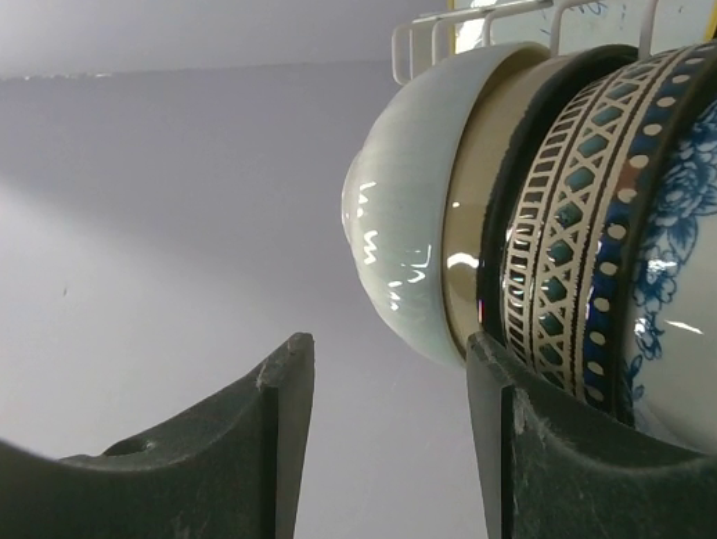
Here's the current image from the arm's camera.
The distance separating the white bowl seen at 395,190 from the fingertips is 4 centimeters.
Along the tool axis, the rack seen at 422,43 sits beyond the tool tip by 21 centimeters.
The lateral correction needed for the rack seen at 422,43 is to the right.
